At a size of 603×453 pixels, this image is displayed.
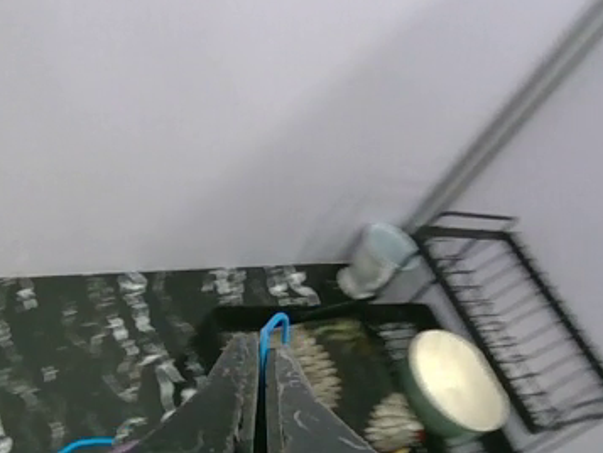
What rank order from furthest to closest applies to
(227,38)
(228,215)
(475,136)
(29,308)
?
(475,136) → (228,215) → (29,308) → (227,38)

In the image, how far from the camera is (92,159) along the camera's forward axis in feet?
2.15

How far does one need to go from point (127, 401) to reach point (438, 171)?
0.53 meters

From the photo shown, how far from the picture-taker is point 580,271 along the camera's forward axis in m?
0.82

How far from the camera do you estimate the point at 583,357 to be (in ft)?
2.65

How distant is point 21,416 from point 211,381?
2.025 feet

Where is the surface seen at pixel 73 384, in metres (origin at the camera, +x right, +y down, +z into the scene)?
(-0.248, 0.172, 0.696)

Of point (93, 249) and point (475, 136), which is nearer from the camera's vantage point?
point (93, 249)

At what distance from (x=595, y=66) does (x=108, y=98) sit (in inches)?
22.43

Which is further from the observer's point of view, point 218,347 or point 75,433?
point 218,347

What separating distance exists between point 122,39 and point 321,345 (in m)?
0.46

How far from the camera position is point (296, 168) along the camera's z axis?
2.648ft

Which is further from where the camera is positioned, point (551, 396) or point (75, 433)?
point (551, 396)

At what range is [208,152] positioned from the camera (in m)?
0.72

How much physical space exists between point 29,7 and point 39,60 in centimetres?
4.9

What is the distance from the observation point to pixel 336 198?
902 mm

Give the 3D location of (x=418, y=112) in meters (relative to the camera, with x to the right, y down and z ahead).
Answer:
(0.140, -0.137, 0.816)

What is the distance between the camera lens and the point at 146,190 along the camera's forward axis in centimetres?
72.5

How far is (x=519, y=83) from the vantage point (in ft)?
2.80

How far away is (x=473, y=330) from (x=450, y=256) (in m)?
0.26

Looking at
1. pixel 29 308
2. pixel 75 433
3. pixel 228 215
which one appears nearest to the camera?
pixel 75 433

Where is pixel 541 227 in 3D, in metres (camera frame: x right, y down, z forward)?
(0.310, 0.002, 0.866)

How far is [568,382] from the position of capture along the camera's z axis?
823mm
